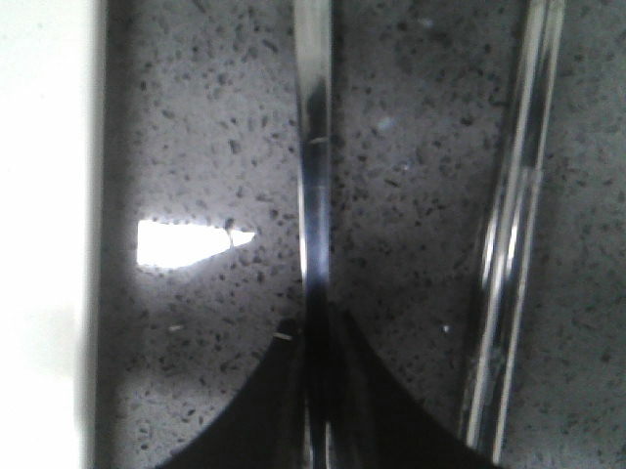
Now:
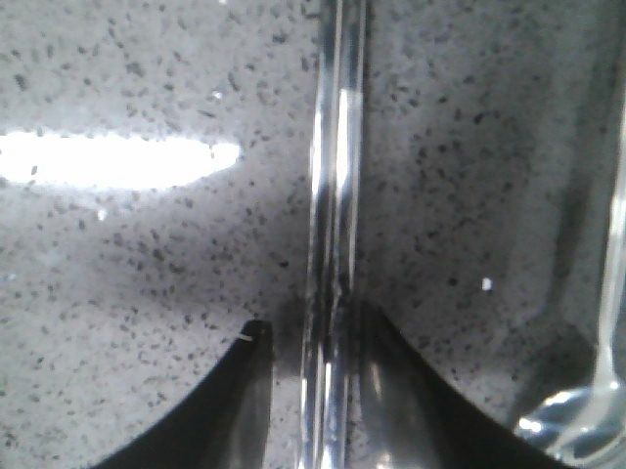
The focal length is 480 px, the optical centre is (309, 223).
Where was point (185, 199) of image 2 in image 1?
[359, 259]
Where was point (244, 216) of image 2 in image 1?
[412, 279]
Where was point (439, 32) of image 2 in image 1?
[608, 125]
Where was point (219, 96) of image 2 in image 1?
[406, 168]
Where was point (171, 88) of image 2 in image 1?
[365, 159]
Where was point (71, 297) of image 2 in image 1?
[237, 348]
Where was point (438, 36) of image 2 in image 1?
[607, 128]
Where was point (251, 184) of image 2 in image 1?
[423, 249]
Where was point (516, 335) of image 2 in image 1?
out of view
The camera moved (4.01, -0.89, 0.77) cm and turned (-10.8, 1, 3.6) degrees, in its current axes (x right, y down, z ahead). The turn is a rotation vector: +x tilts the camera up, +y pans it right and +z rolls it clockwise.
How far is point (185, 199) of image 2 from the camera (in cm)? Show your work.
Match in image 1: (359, 259)
Lens distortion: small
With the camera's turn undone = (359, 259) rotated by (10.8, -1, -3.6) degrees = (350, 165)
Shift in x = 350 - 185 = 165 px
Pixels from centre = 350 - 309 = 41 px
Depth = (focal length × move right - pixels from centre × move ahead) / shift = (480 × 4.01 - 41 × 0.77) / 165 = (1924.8 - 31.57) / 165 = 1893.23 / 165 = 11.5 cm
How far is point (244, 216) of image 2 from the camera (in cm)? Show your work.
Match in image 1: (412, 279)
Lens distortion: small
With the camera's turn undone = (412, 279) rotated by (10.8, -1, -3.6) degrees = (403, 182)
Shift in x = 403 - 244 = 159 px
Pixels from centre = 403 - 309 = 94 px
Depth = (focal length × move right - pixels from centre × move ahead) / shift = (480 × 4.01 - 94 × 0.77) / 159 = (1924.8 - 72.38) / 159 = 1852.42 / 159 = 11.7 cm
